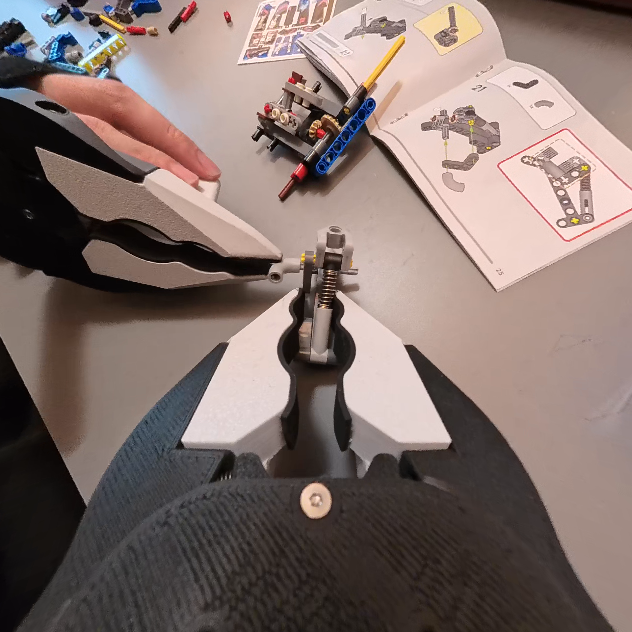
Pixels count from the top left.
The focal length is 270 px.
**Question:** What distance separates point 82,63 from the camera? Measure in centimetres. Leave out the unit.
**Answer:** 27.6

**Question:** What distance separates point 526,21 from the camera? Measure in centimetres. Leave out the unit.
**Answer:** 18.6

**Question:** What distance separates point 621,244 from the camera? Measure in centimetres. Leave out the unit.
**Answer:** 13.4

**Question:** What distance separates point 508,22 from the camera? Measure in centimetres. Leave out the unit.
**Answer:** 18.9

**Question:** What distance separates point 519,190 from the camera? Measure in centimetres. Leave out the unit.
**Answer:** 15.1

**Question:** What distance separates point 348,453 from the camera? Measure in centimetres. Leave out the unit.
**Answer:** 13.2

